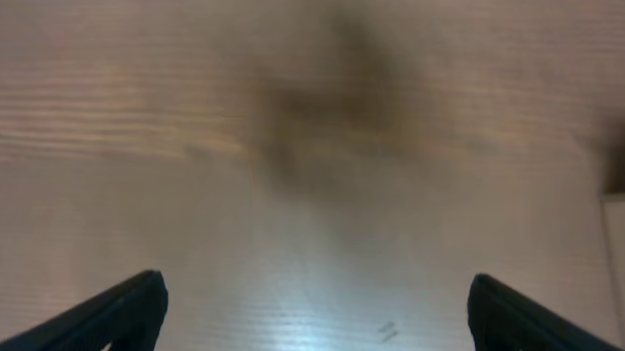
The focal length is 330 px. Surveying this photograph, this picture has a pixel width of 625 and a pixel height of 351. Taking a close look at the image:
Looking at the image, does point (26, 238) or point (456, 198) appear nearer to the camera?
point (456, 198)

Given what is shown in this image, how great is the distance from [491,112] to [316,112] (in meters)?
0.138

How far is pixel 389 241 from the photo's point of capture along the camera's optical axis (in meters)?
0.245

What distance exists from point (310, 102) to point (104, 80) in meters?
0.182

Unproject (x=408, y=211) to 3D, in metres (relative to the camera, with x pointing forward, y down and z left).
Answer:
(0.247, 0.027, -0.073)

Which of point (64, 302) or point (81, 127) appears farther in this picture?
point (81, 127)

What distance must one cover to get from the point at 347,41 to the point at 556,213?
209 mm

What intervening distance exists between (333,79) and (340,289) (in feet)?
0.543

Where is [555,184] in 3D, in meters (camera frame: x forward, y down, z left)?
(0.242, 0.007, -0.183)

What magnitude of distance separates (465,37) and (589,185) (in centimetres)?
14.8

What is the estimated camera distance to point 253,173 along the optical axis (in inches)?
10.25

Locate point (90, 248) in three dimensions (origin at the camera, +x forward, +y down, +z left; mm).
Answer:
(262, 59, 180)

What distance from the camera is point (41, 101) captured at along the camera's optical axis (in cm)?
28.4

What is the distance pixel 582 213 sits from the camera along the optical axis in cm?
23.7

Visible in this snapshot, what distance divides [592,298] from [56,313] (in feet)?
1.329

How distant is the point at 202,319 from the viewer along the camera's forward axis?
0.248 m

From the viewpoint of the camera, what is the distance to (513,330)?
0.073 m

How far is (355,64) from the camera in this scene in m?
0.266

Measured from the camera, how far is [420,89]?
10.20 inches

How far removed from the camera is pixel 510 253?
0.238 m
